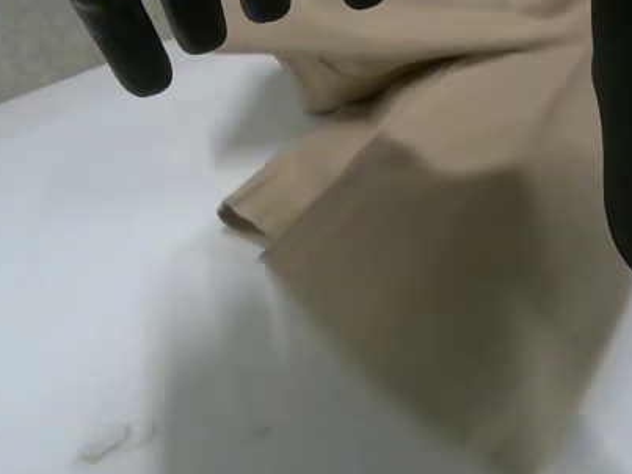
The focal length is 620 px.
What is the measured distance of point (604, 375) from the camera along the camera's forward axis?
0.168 meters

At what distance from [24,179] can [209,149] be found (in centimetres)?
14.4

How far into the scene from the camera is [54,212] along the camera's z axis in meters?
0.370

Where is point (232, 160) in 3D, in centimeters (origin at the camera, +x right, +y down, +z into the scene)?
(-4.7, -4.4, 35.7)

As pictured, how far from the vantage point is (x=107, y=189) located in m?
0.376

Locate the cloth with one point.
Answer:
[460,267]

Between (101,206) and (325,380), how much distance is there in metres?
0.211

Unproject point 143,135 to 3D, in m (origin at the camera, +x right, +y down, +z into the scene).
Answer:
(-0.121, -0.072, 0.440)

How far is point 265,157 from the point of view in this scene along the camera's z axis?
0.346 meters

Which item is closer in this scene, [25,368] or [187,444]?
[187,444]

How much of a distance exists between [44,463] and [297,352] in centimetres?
8.6

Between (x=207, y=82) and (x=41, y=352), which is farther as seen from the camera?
(x=207, y=82)

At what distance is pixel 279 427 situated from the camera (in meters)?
0.189

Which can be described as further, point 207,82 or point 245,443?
point 207,82

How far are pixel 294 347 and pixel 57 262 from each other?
159 millimetres

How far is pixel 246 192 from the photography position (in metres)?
0.299

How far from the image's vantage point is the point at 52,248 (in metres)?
0.331

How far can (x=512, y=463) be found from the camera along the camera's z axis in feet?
0.513
